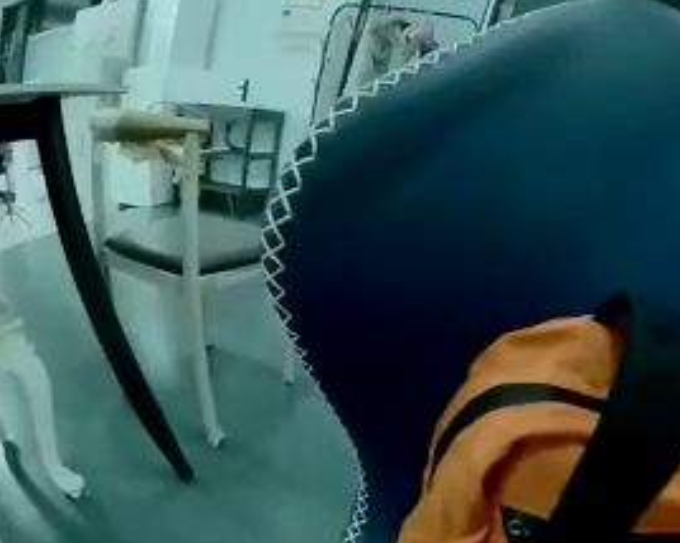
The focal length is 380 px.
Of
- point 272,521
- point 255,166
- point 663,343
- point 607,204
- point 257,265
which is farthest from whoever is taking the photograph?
point 255,166

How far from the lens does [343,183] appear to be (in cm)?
15.5

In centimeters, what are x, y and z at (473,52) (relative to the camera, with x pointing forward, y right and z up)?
(16.6, 5.0, 10.1)

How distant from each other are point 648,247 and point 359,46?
2.83m

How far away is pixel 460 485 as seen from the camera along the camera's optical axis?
0.440 ft

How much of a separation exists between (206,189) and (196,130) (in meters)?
2.64

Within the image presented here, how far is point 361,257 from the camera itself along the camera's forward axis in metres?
0.16

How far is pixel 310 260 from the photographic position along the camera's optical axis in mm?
161

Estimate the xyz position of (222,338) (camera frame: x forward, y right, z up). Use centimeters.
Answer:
(140.1, -40.7, -21.3)

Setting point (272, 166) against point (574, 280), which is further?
point (272, 166)

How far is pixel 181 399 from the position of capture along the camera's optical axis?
3.560 feet

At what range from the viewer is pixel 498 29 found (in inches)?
6.80

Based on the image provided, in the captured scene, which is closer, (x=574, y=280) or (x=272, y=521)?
(x=574, y=280)

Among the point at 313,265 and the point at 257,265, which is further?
the point at 257,265

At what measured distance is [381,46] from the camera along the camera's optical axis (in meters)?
2.54

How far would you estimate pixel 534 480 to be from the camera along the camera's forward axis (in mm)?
122

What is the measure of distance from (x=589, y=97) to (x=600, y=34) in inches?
1.77

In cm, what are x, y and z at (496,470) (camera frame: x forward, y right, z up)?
(12.9, 5.7, -7.8)

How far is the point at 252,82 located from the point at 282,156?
0.62m

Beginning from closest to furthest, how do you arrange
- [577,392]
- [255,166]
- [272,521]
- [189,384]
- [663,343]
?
1. [663,343]
2. [577,392]
3. [272,521]
4. [189,384]
5. [255,166]

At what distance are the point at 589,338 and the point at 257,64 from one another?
3.39 meters

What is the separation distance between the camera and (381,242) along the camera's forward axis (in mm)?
164

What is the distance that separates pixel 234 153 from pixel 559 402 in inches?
126.18
